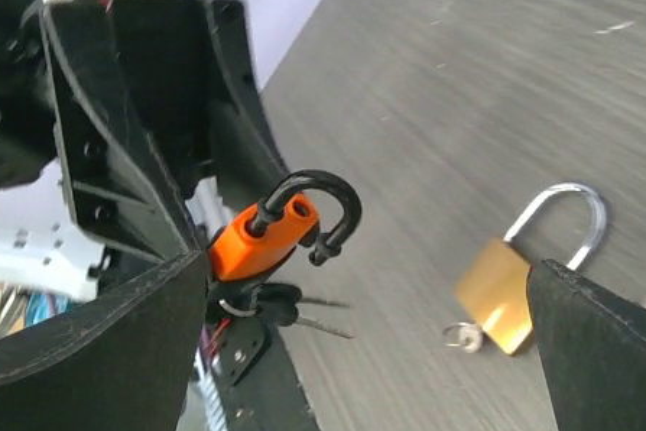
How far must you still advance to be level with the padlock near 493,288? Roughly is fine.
Looking down the gripper's axis, the fingertips are behind the padlock near 493,288 by 11 cm.
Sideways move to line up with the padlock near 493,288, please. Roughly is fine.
The arm's lateral step to align the jaws with the padlock near 493,288 is 8 cm right.
